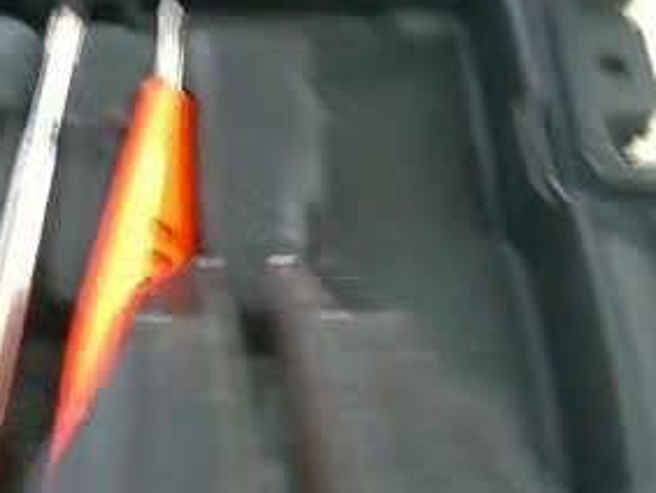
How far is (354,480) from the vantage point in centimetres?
6.2

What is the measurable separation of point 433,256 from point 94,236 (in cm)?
5.6

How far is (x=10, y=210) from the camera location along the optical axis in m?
0.14

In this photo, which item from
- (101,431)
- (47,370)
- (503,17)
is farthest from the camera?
(503,17)

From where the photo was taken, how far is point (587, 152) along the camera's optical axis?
5.65 inches

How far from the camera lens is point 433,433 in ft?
0.22

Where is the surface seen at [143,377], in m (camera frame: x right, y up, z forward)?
(-0.014, -0.010, 0.069)

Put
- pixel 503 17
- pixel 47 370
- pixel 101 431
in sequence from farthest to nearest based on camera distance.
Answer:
pixel 503 17 > pixel 47 370 > pixel 101 431

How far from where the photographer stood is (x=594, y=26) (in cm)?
15.7

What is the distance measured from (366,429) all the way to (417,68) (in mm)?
120

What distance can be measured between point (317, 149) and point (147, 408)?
85mm

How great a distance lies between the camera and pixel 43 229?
13.7 centimetres

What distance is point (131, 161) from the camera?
0.14 meters

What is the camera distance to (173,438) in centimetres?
6.3

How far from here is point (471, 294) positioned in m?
0.15

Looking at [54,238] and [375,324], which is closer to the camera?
[375,324]

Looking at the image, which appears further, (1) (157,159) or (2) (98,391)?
(1) (157,159)

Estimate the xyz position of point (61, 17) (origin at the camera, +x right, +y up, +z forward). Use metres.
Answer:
(-0.047, 0.041, 0.159)

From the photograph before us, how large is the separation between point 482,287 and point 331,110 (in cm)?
4.2

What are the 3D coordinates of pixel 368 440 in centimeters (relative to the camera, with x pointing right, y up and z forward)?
(0.3, -1.3, 6.5)

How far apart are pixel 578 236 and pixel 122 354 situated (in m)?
0.09

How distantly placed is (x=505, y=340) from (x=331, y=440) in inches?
3.53

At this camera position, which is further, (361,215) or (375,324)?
(361,215)
